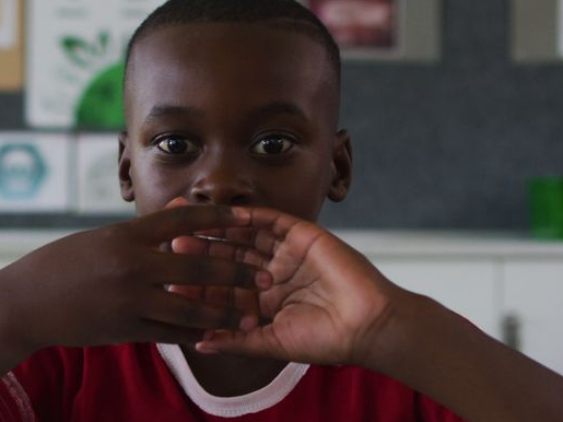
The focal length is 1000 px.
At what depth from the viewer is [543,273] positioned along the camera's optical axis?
2.10 m

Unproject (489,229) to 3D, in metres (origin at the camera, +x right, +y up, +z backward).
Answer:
(0.50, -0.04, -2.47)

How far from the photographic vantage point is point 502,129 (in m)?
2.47

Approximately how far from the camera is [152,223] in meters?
0.69

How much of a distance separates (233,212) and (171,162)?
14cm

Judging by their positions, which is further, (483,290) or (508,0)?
(508,0)

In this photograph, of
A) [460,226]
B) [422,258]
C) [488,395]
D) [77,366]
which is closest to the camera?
[488,395]

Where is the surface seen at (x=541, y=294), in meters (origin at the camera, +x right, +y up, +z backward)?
(0.53, -0.17, -2.09)

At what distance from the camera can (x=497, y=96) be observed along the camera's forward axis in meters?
2.47

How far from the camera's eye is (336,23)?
2.45m

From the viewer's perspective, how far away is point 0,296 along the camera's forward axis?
0.69 metres

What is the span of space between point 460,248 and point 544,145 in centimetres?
56

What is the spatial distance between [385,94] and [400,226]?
322 mm

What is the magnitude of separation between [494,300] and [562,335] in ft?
0.50

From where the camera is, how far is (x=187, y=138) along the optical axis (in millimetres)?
836

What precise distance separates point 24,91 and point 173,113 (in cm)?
163

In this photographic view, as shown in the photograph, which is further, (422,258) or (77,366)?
(422,258)

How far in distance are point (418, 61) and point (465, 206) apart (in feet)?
1.20

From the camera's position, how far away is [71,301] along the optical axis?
0.68 metres

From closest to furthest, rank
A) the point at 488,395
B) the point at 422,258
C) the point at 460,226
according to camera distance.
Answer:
the point at 488,395 → the point at 422,258 → the point at 460,226

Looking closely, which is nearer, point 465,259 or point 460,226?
point 465,259

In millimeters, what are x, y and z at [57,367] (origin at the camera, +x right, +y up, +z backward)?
(-199, -140, -873)

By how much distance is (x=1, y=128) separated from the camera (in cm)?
235
